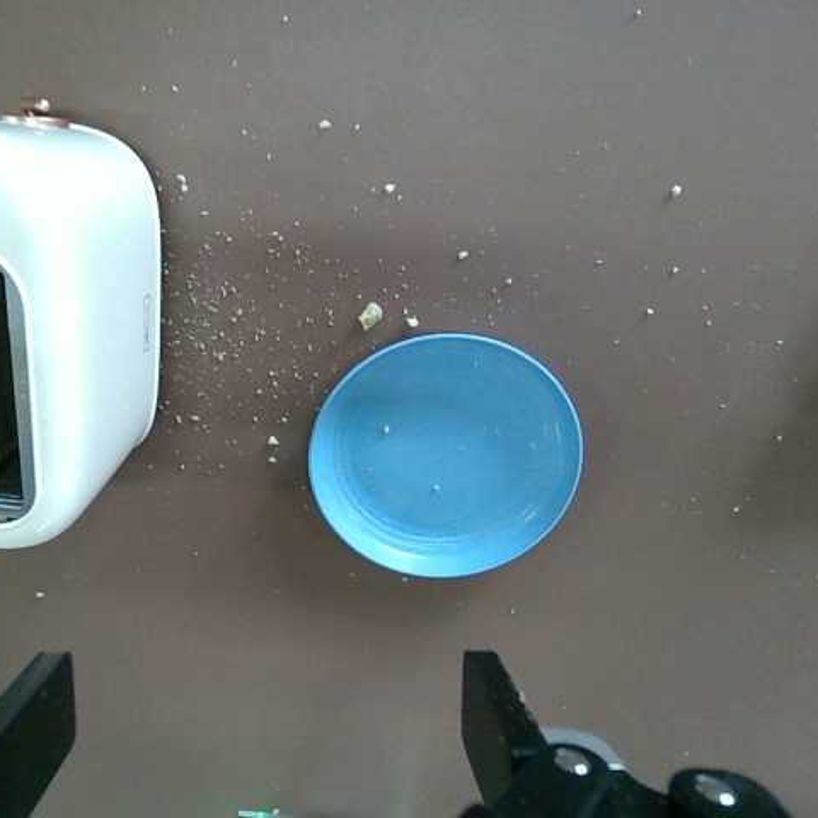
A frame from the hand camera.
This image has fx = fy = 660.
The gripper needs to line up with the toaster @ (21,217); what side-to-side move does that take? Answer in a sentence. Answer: Laterally, the toaster @ (21,217) lies away from the gripper tips by 12.1cm left.
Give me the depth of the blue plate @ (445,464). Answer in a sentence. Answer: From where the picture was taken, the blue plate @ (445,464) is about 50.0cm away.
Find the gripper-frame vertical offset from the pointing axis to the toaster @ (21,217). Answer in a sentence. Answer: The TCP, moving up or down in the tool frame to center on the toaster @ (21,217), needs to go 14.0cm up.
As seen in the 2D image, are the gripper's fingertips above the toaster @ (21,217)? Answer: No.
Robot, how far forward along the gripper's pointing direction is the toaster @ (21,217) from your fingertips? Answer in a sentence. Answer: To be level with the toaster @ (21,217), the gripper must still advance 14.4cm.
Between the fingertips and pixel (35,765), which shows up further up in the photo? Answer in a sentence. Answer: In the photo, the fingertips appear further up.
